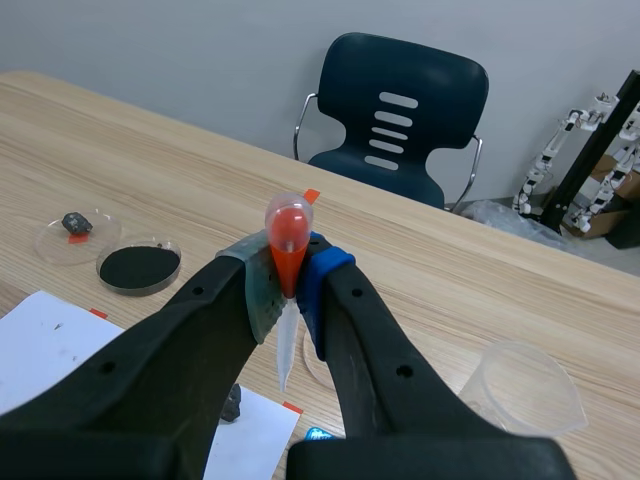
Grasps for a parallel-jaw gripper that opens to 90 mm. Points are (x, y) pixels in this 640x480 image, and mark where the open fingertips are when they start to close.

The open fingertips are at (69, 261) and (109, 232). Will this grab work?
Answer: No

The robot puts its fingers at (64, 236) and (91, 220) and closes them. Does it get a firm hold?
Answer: Yes

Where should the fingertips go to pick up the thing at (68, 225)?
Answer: [[64, 238], [90, 218]]

